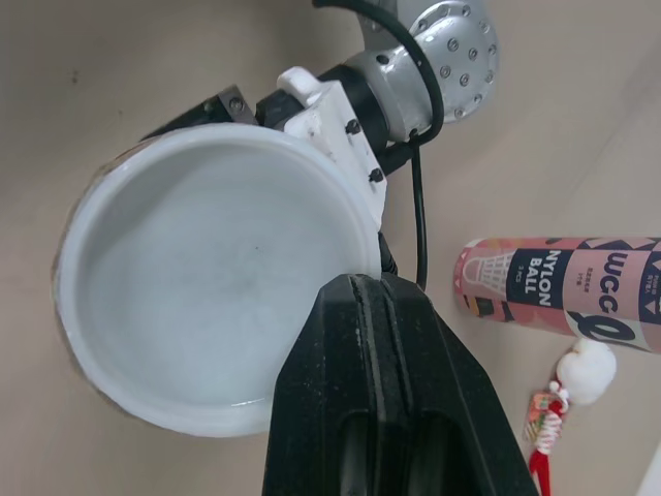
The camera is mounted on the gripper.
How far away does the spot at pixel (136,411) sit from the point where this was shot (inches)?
~3.3 inches.
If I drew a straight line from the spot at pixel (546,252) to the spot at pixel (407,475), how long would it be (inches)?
~9.5 inches.
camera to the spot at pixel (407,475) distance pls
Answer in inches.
~2.4 inches.
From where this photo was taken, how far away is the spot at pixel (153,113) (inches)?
~8.3 inches.
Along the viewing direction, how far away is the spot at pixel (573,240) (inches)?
~10.2 inches.
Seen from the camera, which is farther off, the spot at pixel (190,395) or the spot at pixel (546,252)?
The spot at pixel (546,252).
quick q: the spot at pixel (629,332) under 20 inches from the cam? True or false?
True.
